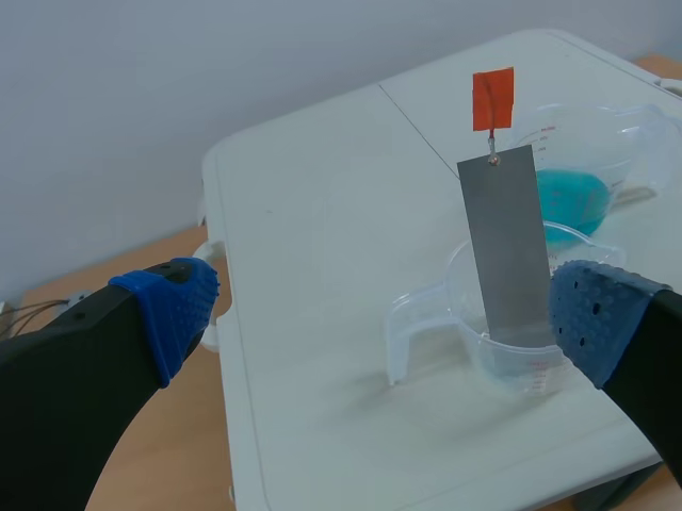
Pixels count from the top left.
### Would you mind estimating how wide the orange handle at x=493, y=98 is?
about 2.1 centimeters

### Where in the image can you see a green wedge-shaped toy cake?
can't see any green wedge-shaped toy cake

